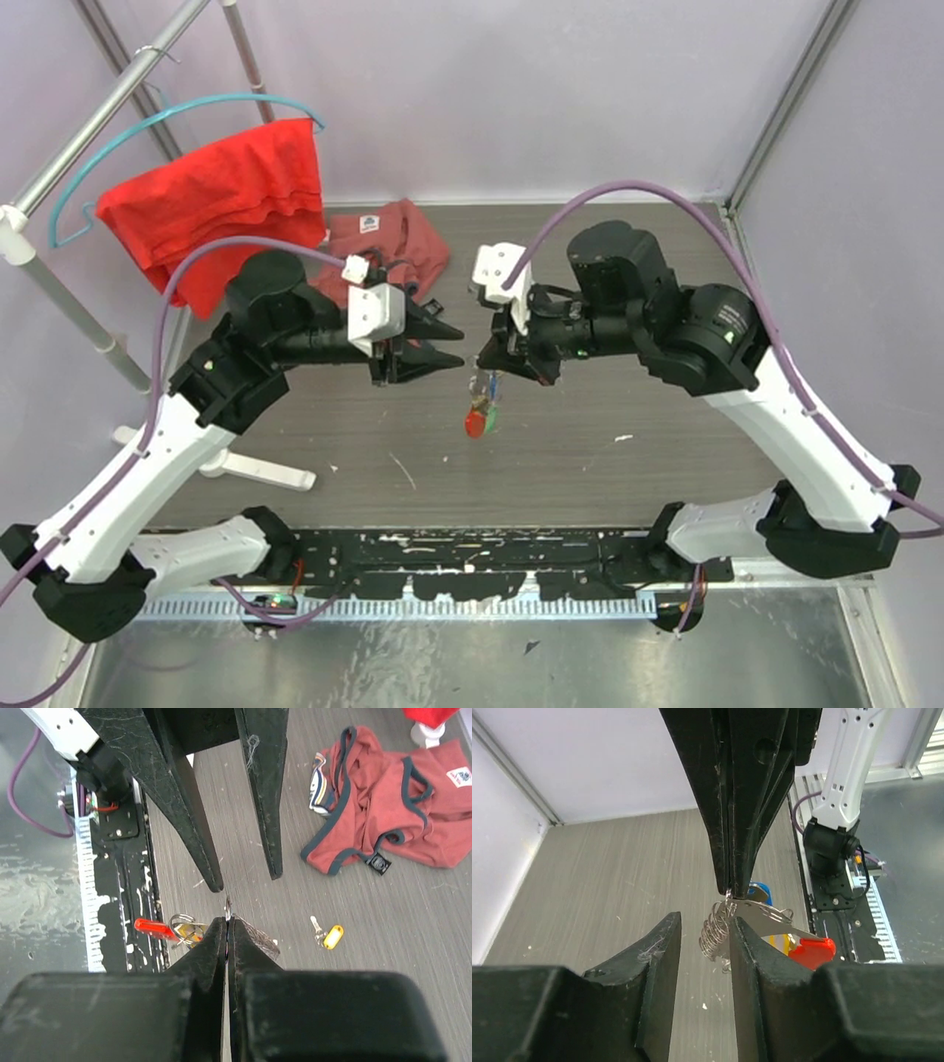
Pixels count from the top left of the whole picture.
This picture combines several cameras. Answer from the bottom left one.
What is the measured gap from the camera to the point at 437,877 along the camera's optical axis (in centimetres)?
55.8

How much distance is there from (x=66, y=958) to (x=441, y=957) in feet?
2.203

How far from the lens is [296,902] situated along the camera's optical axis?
1.754 ft

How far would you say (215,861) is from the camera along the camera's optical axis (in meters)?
0.138

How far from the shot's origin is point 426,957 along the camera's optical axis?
20.70 inches

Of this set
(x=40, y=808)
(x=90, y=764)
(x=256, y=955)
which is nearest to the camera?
(x=256, y=955)

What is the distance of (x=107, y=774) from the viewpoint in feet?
1.444

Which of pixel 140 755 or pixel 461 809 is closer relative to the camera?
pixel 140 755

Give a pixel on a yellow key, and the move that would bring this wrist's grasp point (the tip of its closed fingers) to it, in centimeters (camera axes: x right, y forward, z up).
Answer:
(329, 936), offset (17.7, 37.1, -6.9)

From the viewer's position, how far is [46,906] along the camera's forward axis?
0.509 metres

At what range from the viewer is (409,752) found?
60.4cm

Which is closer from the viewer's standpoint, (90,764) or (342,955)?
(90,764)

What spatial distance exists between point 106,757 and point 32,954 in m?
0.352

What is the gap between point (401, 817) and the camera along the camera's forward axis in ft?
1.735

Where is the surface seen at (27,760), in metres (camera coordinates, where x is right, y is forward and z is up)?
(-0.404, 0.566, 0.252)

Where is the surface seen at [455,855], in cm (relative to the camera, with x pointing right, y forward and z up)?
(43.0, 55.2, 6.4)

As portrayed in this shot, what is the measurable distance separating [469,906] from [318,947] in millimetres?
310

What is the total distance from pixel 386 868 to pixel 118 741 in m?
0.560
